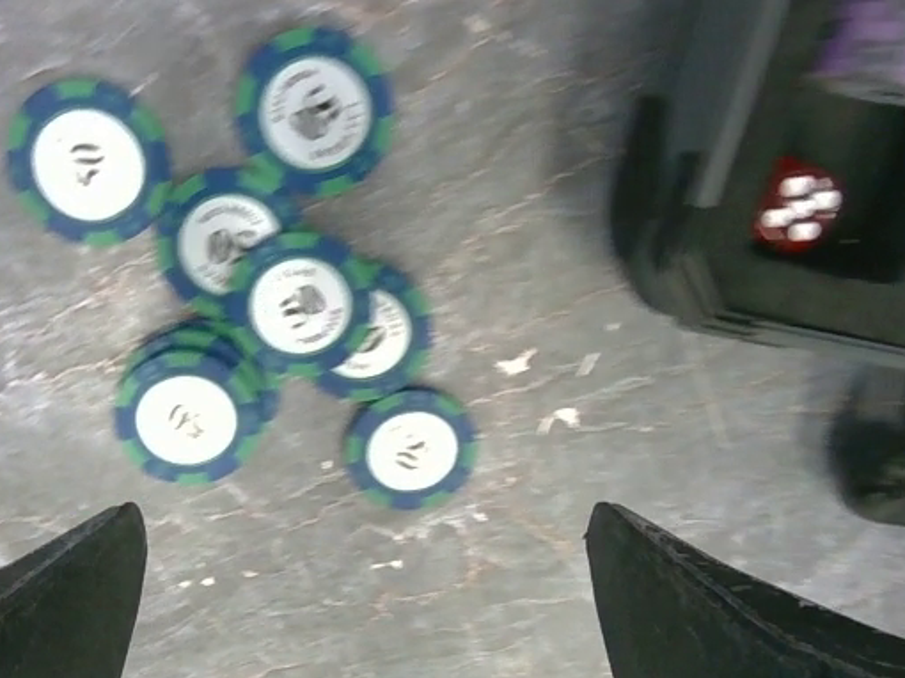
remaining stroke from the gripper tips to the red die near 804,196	6.7 cm
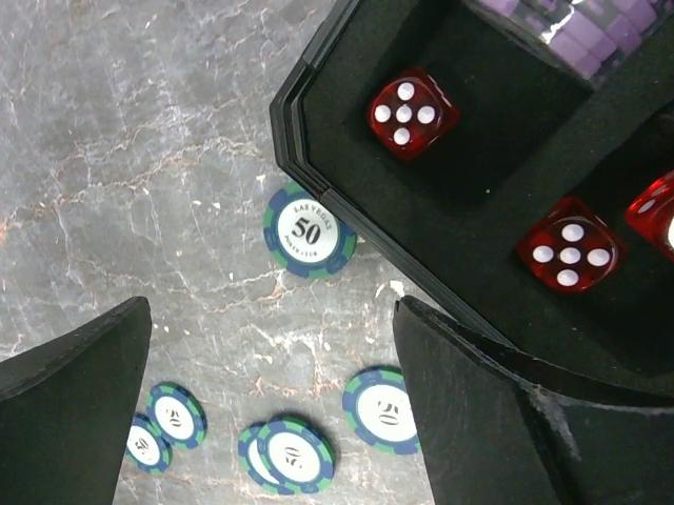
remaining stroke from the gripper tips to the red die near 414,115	1.6 cm
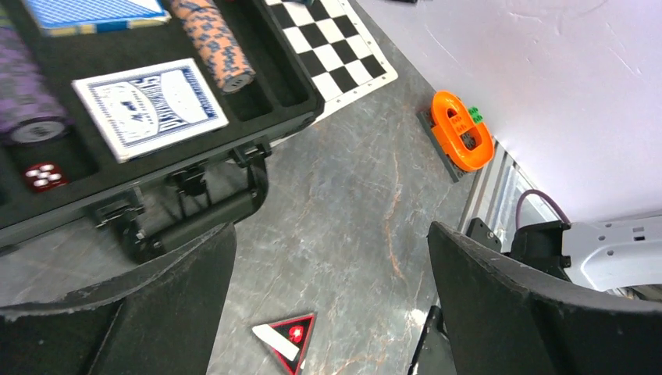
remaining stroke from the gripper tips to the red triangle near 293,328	2.2 cm
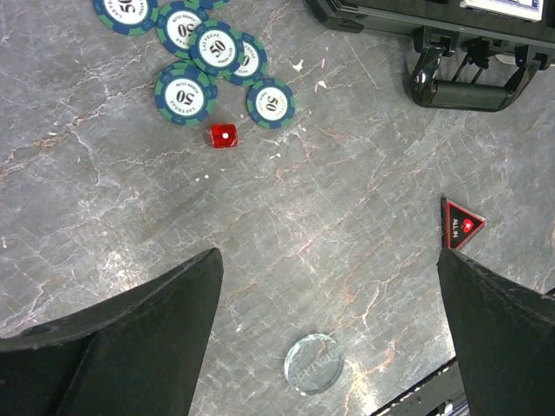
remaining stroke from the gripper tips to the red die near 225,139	14.0 cm
